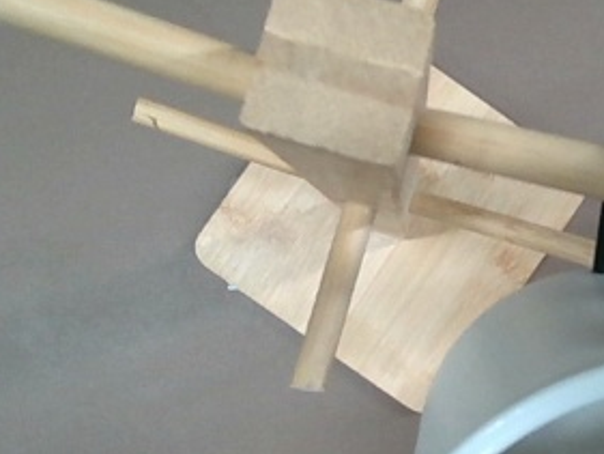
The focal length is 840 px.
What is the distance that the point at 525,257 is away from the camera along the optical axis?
44.3 centimetres

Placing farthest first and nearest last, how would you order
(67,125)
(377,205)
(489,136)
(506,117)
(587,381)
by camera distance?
1. (67,125)
2. (506,117)
3. (377,205)
4. (489,136)
5. (587,381)

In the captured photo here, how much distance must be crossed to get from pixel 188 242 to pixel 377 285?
0.11 meters

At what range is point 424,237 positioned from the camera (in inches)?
17.75

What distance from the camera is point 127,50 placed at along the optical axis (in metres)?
0.17

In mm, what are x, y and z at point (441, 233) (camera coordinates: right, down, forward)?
(76, 3, 449)

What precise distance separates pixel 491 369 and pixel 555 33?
36.2cm

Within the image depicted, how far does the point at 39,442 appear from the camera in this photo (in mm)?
479

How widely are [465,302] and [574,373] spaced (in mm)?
339

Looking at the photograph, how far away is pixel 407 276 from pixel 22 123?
0.23 metres

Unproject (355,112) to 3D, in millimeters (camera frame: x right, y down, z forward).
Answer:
(9, -18, 135)

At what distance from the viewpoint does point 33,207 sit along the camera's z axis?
48.9 centimetres

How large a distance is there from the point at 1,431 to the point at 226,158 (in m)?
0.19

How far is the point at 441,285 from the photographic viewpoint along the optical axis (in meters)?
0.45

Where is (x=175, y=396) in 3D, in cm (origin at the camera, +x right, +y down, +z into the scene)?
(-6.7, 9.3, 47.1)

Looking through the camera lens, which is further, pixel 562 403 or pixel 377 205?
pixel 377 205

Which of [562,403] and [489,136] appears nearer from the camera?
[562,403]

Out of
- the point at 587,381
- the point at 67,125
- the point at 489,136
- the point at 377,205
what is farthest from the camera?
the point at 67,125

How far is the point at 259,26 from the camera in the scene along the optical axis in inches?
18.89

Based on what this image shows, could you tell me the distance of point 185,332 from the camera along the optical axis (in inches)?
18.63

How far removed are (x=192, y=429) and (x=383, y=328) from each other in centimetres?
11.9

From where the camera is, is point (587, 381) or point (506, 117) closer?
point (587, 381)

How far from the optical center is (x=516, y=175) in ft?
0.53
